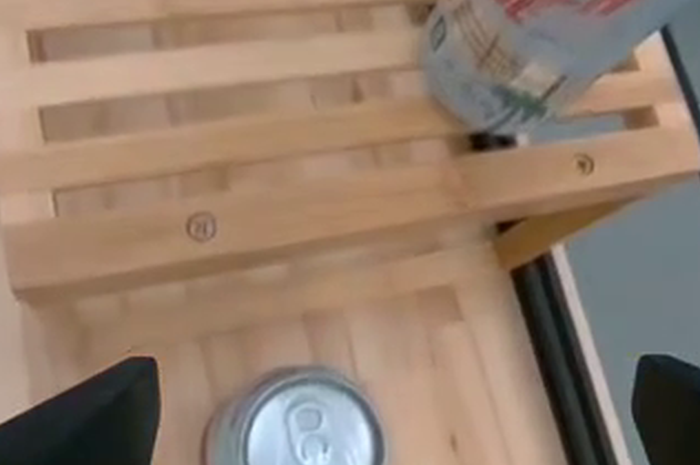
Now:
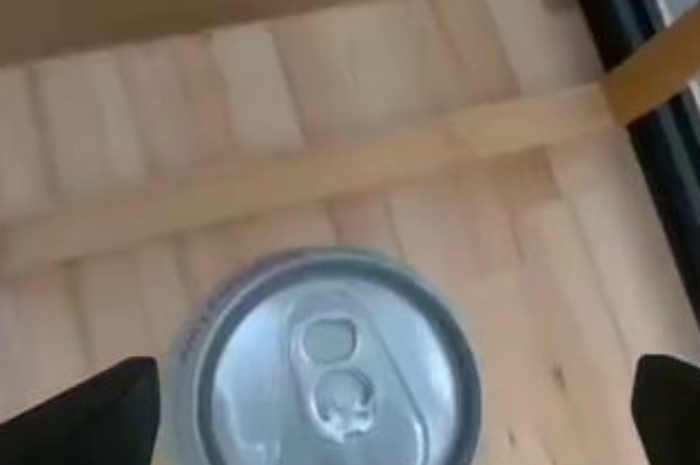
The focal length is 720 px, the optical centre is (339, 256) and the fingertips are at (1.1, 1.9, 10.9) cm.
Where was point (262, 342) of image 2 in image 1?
[278, 418]
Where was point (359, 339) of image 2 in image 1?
[323, 420]
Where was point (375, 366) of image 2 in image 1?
[331, 434]
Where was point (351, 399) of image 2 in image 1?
[318, 450]
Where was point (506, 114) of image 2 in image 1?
[428, 262]
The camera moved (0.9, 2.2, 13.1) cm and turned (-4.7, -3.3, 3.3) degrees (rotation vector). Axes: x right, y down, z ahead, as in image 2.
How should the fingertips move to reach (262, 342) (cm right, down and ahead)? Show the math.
In image 1: (278, 418)
Lens distortion: small
Corrected for the turn = (278, 418) rotated by (4.7, 3.3, -3.3) degrees = (328, 359)
Parallax in x = 328 - 262 = 66 px
Pixels from centre = 328 - 339 = -11 px
Depth = (focal length * move right - pixels from centre * move ahead) / parallax = (720 * 0.9 - (-11) * 13.1) / 66 = (648 - (-144.1)) / 66 = 792.1 / 66 = 12.0 cm
Right of the camera = (x - centre x) * depth / focal length = (262 - 339) * 12.0 / 720 = -1.3 cm
Down from the camera = (y - centre y) * depth / focal length = (342 - 256) * 12.0 / 720 = 1.4 cm
From the fingertips = (right, down, depth) - fingertips = (-1.3, 1.4, 12.0) - (1.1, 1.9, 10.9) = (-2.4, -0.5, 1.1) cm
If I closed now, would that point be between the fingertips? maybe
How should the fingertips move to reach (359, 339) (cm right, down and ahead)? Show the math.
In image 1: (323, 420)
Lens distortion: small, but there's too little parallax to triangulate reliably
Estimated depth ~ 13.1 cm
Right of the camera = (x - centre x) * depth / focal length = (359 - 339) * 13.1 / 720 = 0.4 cm
Down from the camera = (y - centre y) * depth / focal length = (339 - 256) * 13.1 / 720 = 1.5 cm
From the fingertips = (right, down, depth) - fingertips = (0.4, 1.5, 13.1) - (1.1, 1.9, 10.9) = (-0.7, -0.4, 2.2) cm
If I closed now, would that point be between the fingertips? no
